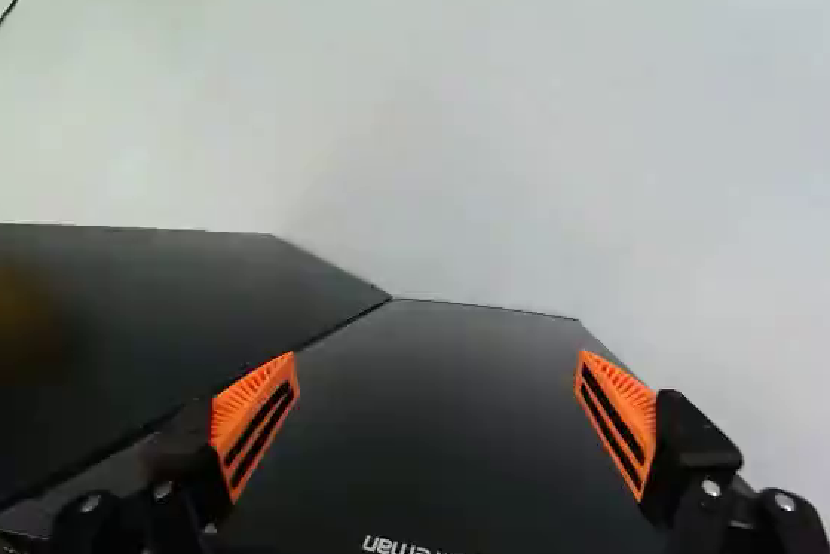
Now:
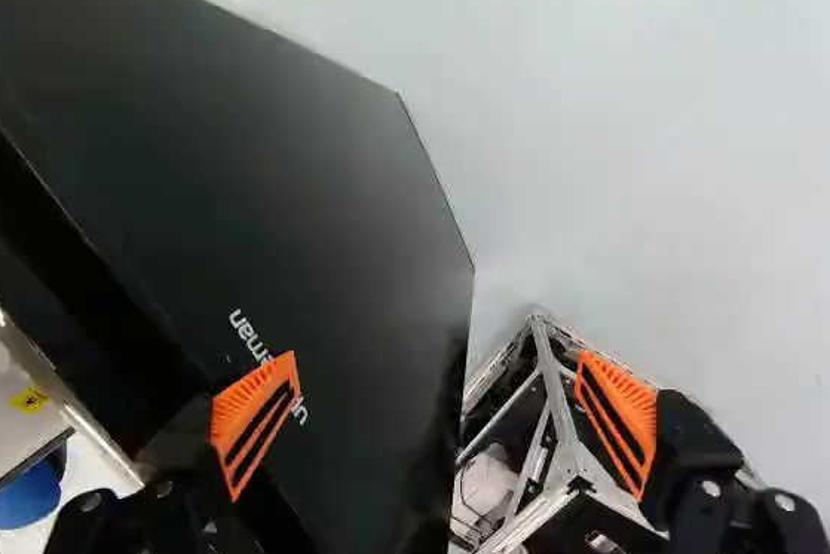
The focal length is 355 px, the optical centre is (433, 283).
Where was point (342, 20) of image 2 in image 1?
[357, 246]
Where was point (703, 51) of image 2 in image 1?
[660, 265]
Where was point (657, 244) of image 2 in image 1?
hidden
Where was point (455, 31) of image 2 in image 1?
[449, 254]
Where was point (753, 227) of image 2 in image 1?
[744, 412]
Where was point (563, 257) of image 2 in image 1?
hidden
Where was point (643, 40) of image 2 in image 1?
[607, 259]
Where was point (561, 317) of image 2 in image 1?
hidden
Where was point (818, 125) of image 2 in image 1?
[783, 320]
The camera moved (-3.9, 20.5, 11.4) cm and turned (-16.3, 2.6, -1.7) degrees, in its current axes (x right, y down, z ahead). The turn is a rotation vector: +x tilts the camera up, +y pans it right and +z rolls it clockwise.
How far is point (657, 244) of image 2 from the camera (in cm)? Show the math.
In image 1: hidden, so can't triangulate
Depth by eye ≈ 83.8 cm
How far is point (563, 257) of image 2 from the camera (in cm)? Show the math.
In image 1: hidden, so can't triangulate
Depth by eye ≈ 87.8 cm
